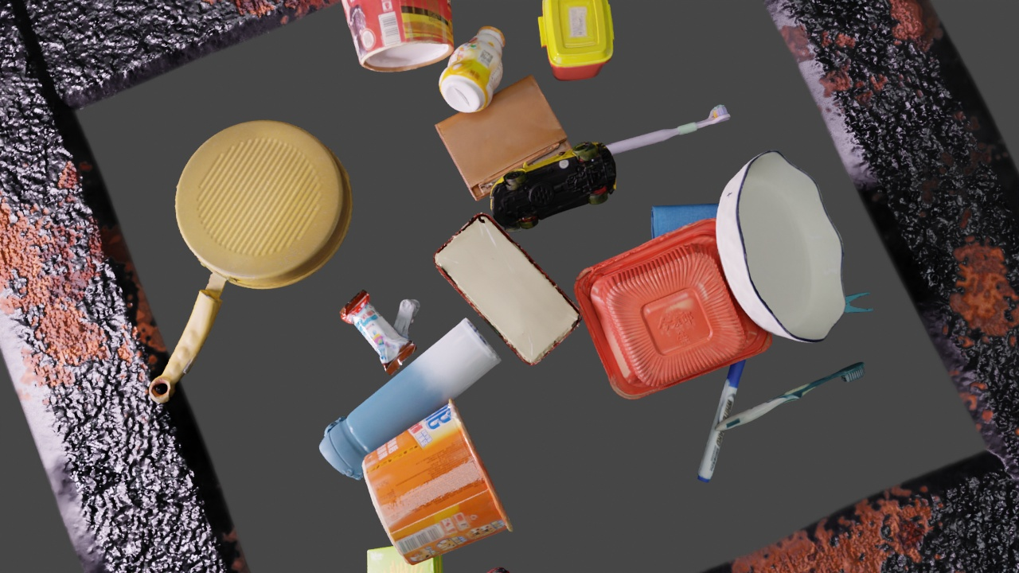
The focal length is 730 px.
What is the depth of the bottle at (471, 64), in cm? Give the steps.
Opposite edges: (495, 27), (453, 109)
True span parallel to the image plane ~ 10.6 cm
Span in the image = sqrt((495 - 453)**2 + (109 - 27)**2) = 92 px
Distance = focal length * true span / span in the image = 730 * 10.6 / 92 = 84.1 cm
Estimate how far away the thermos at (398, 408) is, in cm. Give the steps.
Opposite edges: (330, 465), (482, 336)
True span parallel to the image plane ~ 22.3 cm
Span in the image = sqrt((482 - 330)**2 + (465 - 336)**2) = 199 px
Distance = focal length * true span / span in the image = 730 * 22.3 / 199 = 81.8 cm
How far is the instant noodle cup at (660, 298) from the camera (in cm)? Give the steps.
Opposite edges: (612, 389), (761, 328)
True span parallel to the image plane ~ 17.4 cm
Span in the image = sqrt((761 - 612)**2 + (389 - 328)**2) = 161 px
Distance = focal length * true span / span in the image = 730 * 17.4 / 161 = 78.9 cm
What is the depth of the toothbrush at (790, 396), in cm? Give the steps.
Opposite edges: (714, 428), (864, 367)
True span parallel to the image plane ~ 18.1 cm
Span in the image = sqrt((864 - 714)**2 + (428 - 367)**2) = 162 px
Distance = focal length * true span / span in the image = 730 * 18.1 / 162 = 81.6 cm
